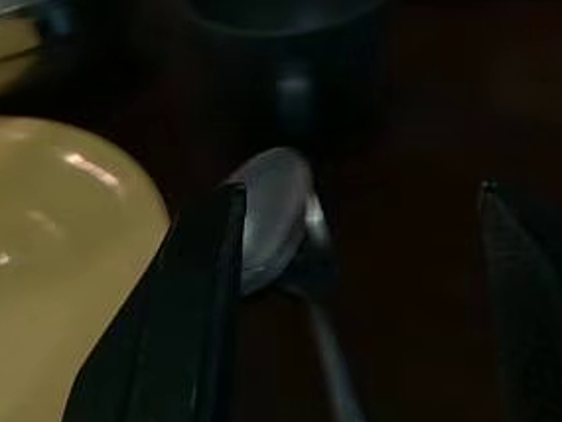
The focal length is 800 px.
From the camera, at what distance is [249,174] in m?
0.277

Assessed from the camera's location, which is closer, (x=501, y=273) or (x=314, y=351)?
(x=501, y=273)

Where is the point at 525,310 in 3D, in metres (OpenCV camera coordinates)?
(0.027, 0.011, 0.091)

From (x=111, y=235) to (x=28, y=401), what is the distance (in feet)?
0.201

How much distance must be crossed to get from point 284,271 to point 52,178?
0.104 meters

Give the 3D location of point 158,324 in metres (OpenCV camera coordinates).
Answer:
(-0.012, 0.011, 0.078)

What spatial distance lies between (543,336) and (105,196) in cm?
22.3

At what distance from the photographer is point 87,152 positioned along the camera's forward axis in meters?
0.304

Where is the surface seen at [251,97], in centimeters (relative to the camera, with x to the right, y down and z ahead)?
(-1.1, -4.3, 29.5)

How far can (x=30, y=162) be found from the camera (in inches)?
12.21

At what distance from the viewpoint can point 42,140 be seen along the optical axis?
314 mm

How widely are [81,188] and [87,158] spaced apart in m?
0.014

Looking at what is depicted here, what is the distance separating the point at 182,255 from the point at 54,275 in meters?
0.202

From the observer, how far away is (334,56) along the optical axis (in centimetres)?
28.3

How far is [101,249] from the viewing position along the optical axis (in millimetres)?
273

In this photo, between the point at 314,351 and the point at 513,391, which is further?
the point at 314,351

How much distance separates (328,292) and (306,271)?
0.034 feet

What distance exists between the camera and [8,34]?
31.0cm

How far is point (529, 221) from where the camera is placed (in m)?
0.094

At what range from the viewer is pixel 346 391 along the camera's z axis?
0.751ft
